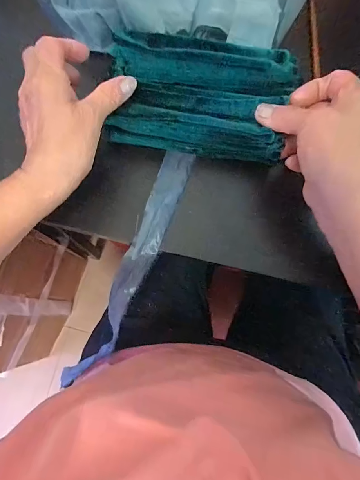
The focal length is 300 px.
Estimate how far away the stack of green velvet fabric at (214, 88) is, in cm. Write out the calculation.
Endpoints: (111, 56), (300, 83)
Physical span ≈ 19.6 cm
Apparent span = √((300 - 111)² + (83 - 56)²) = 191 px
Distance = focal length × physical span / apparent span = 300 × 19.6 / 191 = 30.8 cm
